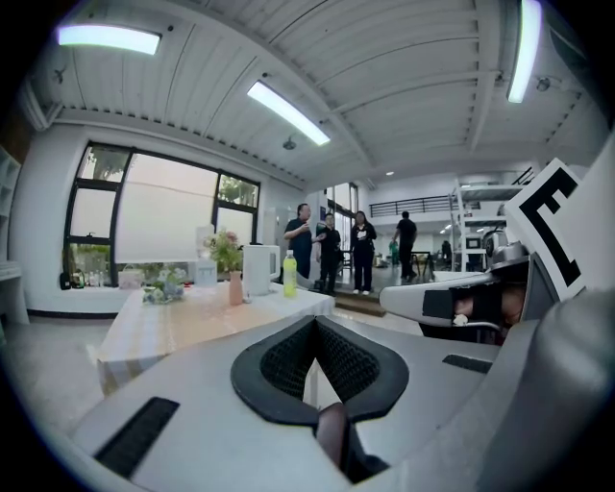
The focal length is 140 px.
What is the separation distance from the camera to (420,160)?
200.8 centimetres

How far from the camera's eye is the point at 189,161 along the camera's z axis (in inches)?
78.04

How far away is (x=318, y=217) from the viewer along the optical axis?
14.325ft

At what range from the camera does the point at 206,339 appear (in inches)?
10.53

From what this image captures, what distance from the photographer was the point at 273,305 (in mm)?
550

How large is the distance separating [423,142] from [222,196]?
3.87 metres

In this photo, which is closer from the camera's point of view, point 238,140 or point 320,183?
point 238,140

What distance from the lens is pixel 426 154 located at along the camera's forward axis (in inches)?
75.98

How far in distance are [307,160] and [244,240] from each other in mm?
2162

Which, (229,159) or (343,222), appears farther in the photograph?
(343,222)

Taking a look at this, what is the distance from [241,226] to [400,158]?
3.42 meters

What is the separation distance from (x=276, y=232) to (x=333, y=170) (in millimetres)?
1974

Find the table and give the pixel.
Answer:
(173, 318)

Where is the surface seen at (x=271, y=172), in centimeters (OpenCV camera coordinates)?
(-85.8, -163.1, 296.1)

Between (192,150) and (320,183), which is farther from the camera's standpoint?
(320,183)

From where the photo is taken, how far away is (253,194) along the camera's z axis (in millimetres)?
3070

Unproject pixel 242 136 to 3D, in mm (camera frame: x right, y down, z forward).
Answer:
(-1152, -1864, 2006)

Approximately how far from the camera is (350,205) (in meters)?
5.18
